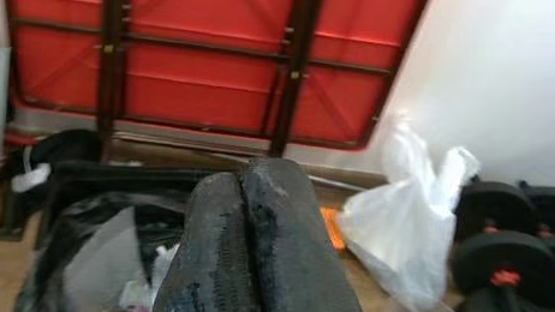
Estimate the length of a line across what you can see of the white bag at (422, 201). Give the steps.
Actual size: about 34.9 cm
Edges: (376, 280), (454, 148)
Apparent size = sqrt((454 - 376)^2 + (280 - 148)^2) = 153 px
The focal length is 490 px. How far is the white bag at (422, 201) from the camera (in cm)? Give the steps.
Depth = focal length * actual size / apparent size = 490 * 34.9 / 153 = 111.8 cm
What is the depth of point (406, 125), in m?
1.195
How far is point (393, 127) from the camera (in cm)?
119.5
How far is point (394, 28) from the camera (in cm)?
103.3
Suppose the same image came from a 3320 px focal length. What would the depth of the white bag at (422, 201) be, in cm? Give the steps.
Depth = focal length * actual size / apparent size = 3320 * 34.9 / 153 = 757.3 cm
